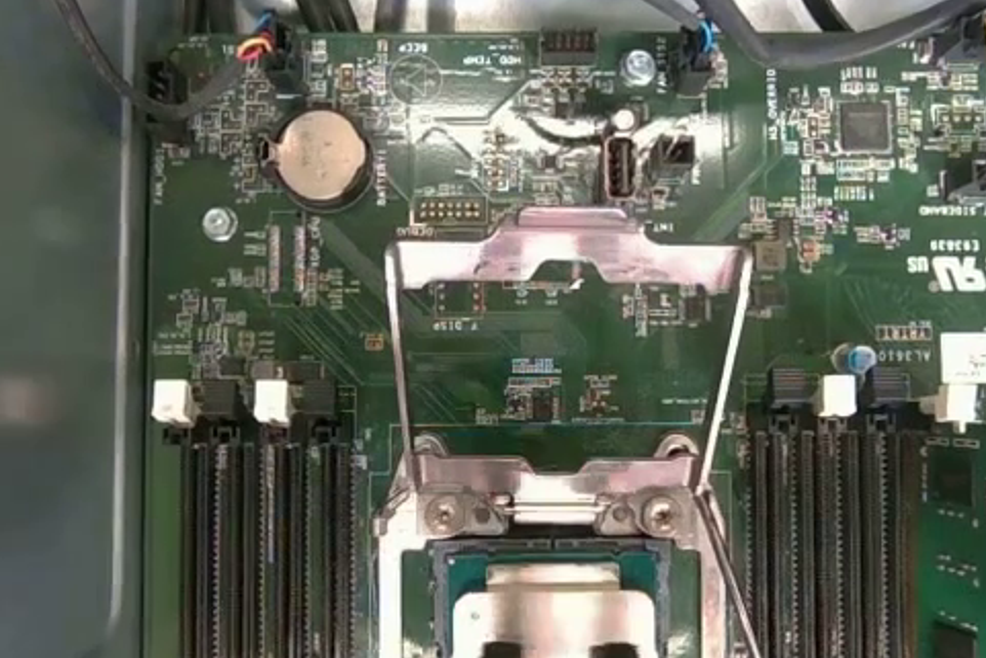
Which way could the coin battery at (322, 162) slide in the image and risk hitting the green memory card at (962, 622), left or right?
Right
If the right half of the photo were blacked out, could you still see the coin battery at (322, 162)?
Yes
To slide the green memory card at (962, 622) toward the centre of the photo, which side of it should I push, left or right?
Right
